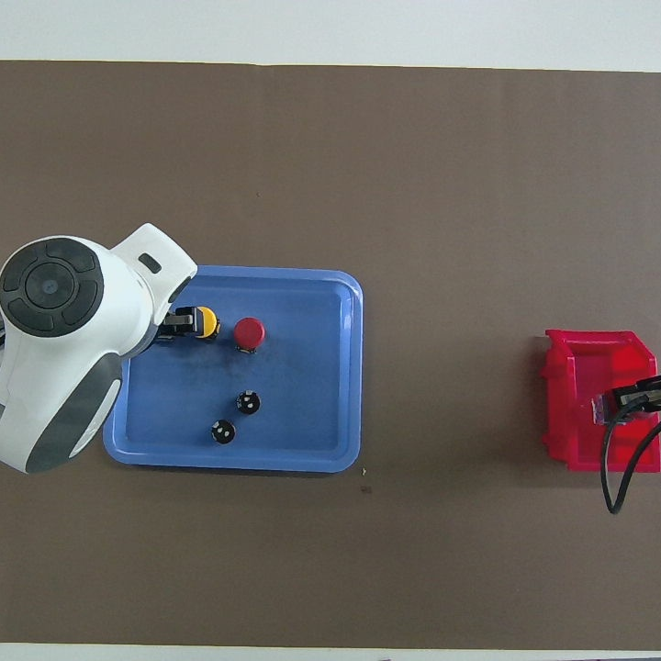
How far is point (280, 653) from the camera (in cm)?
81.2
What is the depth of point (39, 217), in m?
0.88
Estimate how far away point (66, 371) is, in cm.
43.6
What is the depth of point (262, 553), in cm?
82.0
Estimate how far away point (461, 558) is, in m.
0.82
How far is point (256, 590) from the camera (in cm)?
81.7
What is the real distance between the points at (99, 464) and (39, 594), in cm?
18.0
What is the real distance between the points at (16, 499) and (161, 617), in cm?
24.5
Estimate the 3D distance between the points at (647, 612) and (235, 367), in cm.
62.3
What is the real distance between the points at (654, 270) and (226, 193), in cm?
60.2
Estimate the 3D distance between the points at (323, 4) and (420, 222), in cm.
35.2
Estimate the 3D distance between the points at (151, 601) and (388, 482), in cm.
34.8
